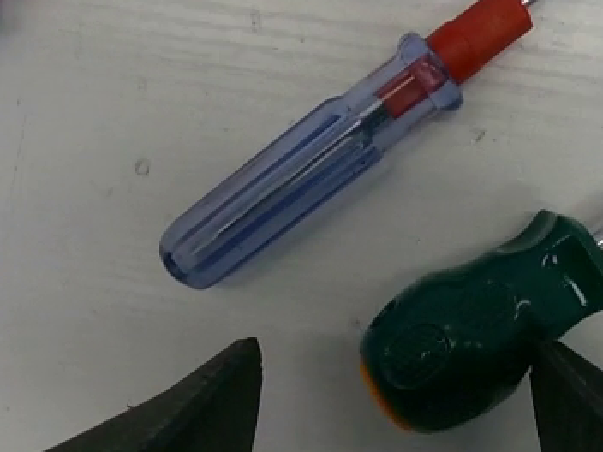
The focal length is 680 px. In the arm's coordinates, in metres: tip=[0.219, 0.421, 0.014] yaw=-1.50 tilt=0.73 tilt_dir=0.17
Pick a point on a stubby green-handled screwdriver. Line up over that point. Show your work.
Stubby green-handled screwdriver: at (489, 324)
Spot straight below the gripper: (393, 365)
Offset right in the picture ≈ 0.021 m
Offset up in the picture ≈ 0.010 m
Picture right, in the arm's axes = (cos(yaw), sin(yaw)) = (cos(-1.50), sin(-1.50)) = (0.071, -0.997)
Picture up, in the arm's axes = (-sin(yaw), cos(yaw)) = (0.997, 0.071)
Move = offset right × picture right + offset up × picture up = 0.021 × (0.071, -0.997) + 0.010 × (0.997, 0.071) = (0.011, -0.020) m
Goal = tip + move = (0.219, 0.421) + (0.011, -0.020) = (0.230, 0.401) m
Length of the move = √(0.011² + (-0.020)²) = 0.023 m
Lined up to begin with (within 0.02 m)? 0.023 ≥ 0.02, so no
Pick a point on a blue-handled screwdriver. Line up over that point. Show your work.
Blue-handled screwdriver: at (309, 170)
Spot straight below the gripper: (393, 365)
Offset right in the picture ≈ -0.019 m
Offset up in the picture ≈ 0.042 m
Picture right, in the arm's axes = (cos(yaw), sin(yaw)) = (cos(-1.50), sin(-1.50)) = (0.071, -0.997)
Picture up, in the arm's axes = (-sin(yaw), cos(yaw)) = (0.997, 0.071)
Move = offset right × picture right + offset up × picture up = -0.019 × (0.071, -0.997) + 0.042 × (0.997, 0.071) = (0.041, 0.022) m
Goal = tip + move = (0.219, 0.421) + (0.041, 0.022) = (0.260, 0.443) m
Length of the move = √(0.041² + 0.022²) = 0.047 m
Lined up to begin with (within 0.02 m)? 0.047 ≥ 0.02, so no
